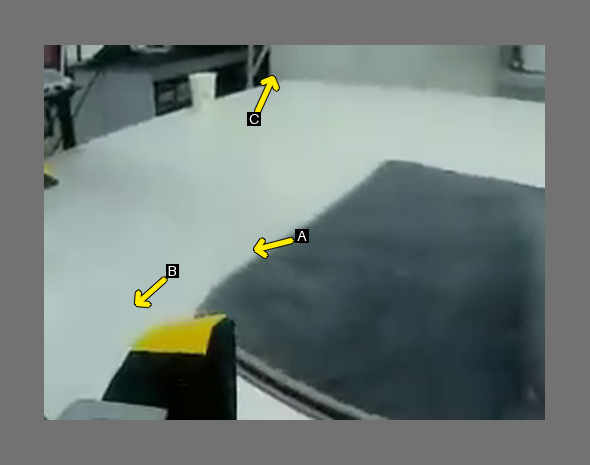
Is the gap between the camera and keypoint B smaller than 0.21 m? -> No.
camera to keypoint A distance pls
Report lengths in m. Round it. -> About 0.40 m.
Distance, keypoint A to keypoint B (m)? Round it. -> About 0.13 m.
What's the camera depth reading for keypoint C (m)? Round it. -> About 2.94 m.
